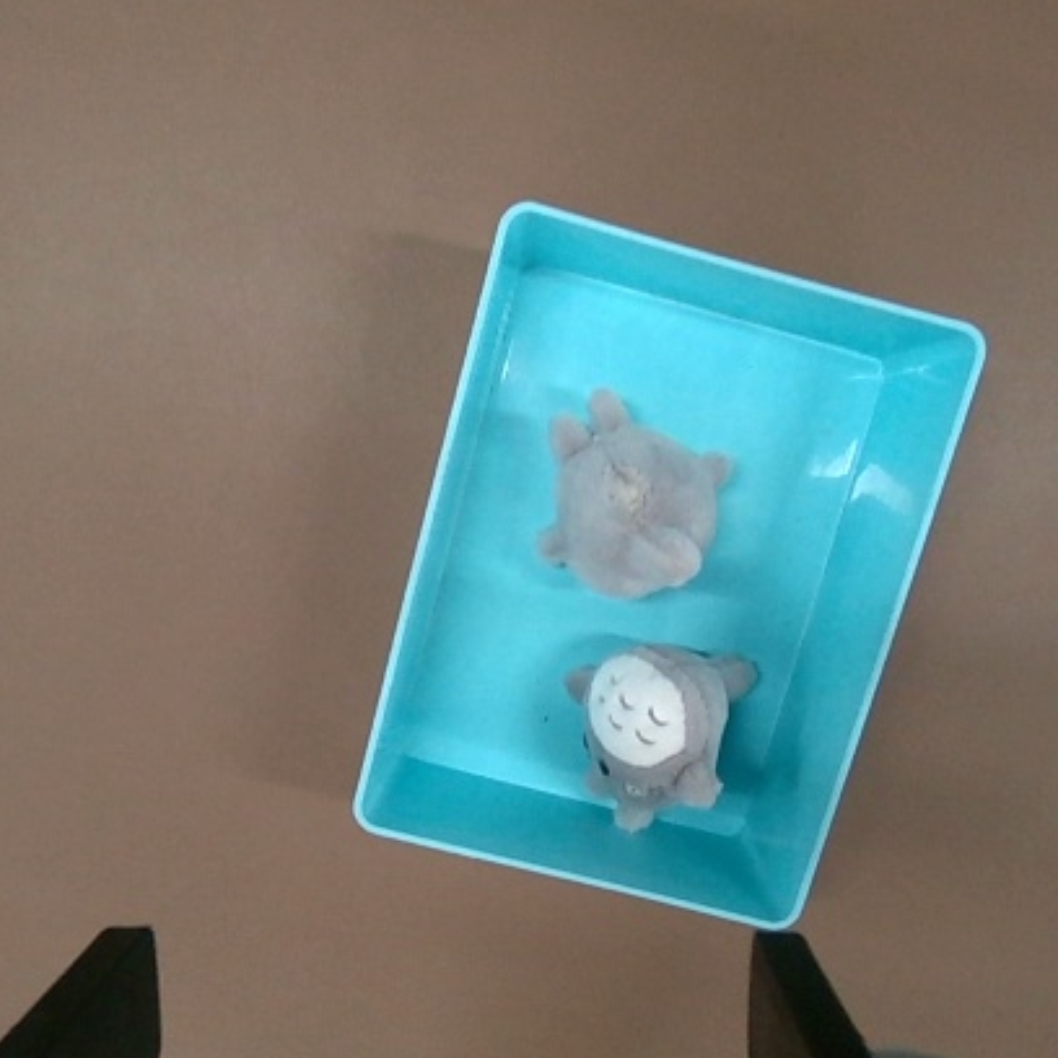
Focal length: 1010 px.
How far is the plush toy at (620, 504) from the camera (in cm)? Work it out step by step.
Actual span ≈ 8.6 cm
Opposite edges: (580, 576), (660, 436)
Apparent span = sqrt((660 - 580)^2 + (576 - 436)^2) = 161 px
Depth = focal length * actual span / apparent span = 1010 * 8.6 / 161 = 54.0 cm
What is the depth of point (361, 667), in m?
0.608
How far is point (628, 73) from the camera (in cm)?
55.2
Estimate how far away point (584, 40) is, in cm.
54.9
